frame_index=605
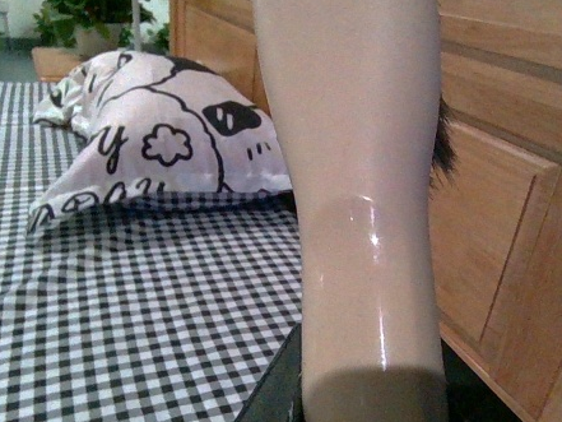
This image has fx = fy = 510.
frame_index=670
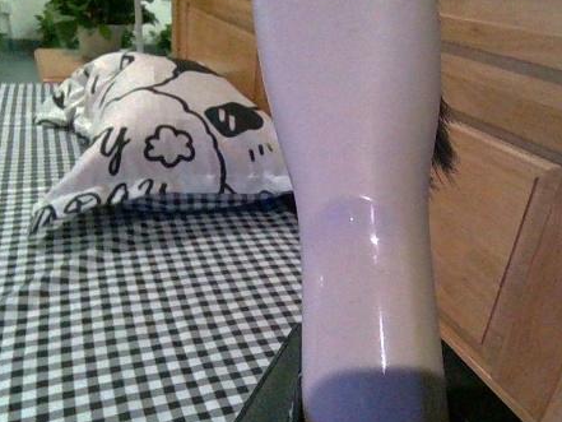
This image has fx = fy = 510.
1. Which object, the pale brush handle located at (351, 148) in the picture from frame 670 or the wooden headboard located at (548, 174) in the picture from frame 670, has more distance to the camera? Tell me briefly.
The wooden headboard, it's more distant.
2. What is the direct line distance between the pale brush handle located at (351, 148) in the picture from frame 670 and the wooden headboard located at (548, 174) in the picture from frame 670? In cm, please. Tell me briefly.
Somewhere around 46.2cm.
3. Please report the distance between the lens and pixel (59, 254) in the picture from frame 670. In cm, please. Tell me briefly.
69.0cm, roughly.
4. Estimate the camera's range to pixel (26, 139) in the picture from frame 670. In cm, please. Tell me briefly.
About 108.6cm from the camera.
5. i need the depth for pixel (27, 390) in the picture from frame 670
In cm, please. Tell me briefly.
The depth is 46.7cm.
